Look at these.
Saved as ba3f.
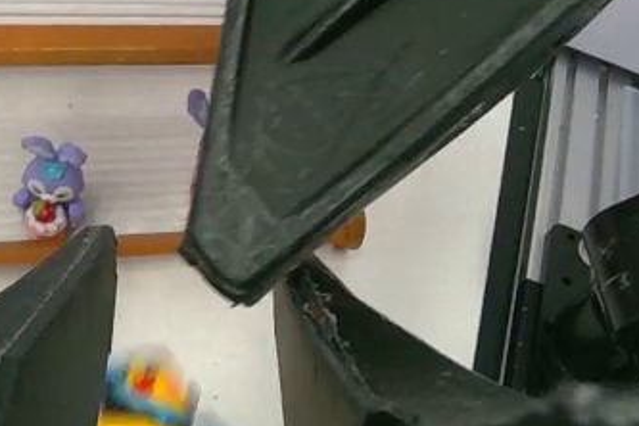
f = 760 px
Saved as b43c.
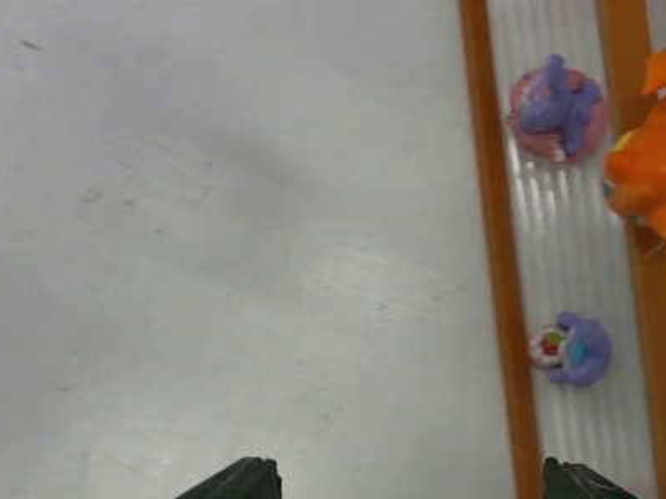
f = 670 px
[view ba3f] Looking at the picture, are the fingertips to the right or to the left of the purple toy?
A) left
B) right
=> B) right
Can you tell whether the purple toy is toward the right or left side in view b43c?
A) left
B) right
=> B) right
